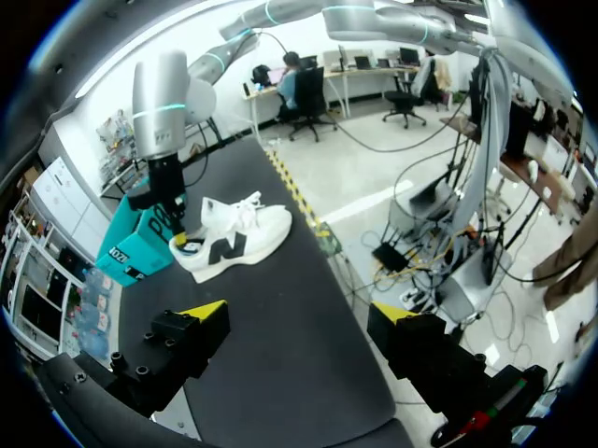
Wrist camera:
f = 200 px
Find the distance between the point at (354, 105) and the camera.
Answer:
Maybe 310 centimeters.
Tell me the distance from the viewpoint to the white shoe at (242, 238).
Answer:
41 centimeters from the camera.
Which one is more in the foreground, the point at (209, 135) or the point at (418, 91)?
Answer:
Closer: the point at (418, 91)
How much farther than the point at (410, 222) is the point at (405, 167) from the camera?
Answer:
77 centimeters behind.
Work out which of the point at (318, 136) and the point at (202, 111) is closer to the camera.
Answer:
Pretty sure it's the point at (202, 111).
